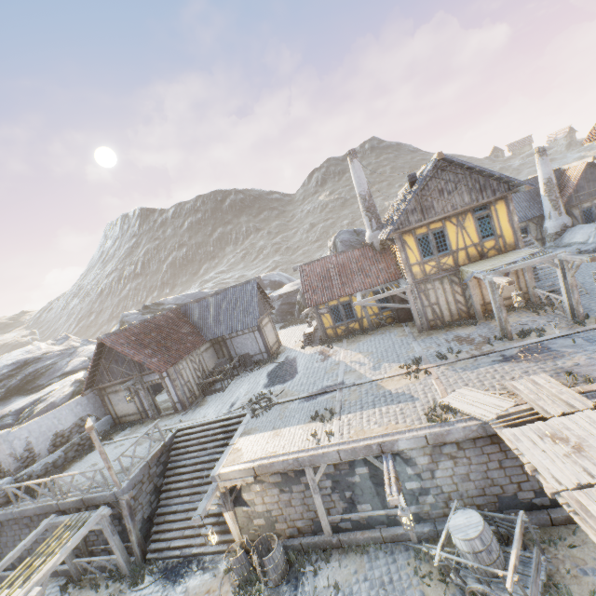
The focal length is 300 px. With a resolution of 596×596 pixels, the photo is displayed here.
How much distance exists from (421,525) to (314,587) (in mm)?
3834

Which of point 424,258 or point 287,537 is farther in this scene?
point 424,258

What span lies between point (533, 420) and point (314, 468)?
6.96 m

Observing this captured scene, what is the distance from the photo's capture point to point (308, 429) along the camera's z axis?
1188 centimetres

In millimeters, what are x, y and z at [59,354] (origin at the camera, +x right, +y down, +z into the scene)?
(-24109, 5687, 30078)

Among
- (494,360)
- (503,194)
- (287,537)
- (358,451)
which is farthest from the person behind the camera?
(503,194)

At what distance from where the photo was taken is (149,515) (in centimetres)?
1327

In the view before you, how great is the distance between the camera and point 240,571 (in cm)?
1001

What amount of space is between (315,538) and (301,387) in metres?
6.48

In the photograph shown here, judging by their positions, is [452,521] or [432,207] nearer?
[452,521]

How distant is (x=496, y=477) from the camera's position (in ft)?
29.9

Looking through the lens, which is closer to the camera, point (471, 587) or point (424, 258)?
point (471, 587)

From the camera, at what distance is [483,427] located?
8.93 m

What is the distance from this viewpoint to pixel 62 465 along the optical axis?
16.6 m

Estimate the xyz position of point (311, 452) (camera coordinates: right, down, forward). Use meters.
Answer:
(0.47, 5.39, 10.42)

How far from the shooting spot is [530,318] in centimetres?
1433

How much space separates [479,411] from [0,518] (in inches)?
840

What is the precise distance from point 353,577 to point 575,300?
13.3 meters

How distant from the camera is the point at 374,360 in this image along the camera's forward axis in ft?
52.0

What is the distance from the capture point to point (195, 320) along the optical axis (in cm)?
2348

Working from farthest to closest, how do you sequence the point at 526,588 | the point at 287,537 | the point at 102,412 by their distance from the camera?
the point at 102,412 > the point at 287,537 > the point at 526,588

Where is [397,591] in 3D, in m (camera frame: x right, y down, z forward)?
(2.82, 8.36, 8.48)

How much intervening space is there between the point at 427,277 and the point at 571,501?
39.4 feet
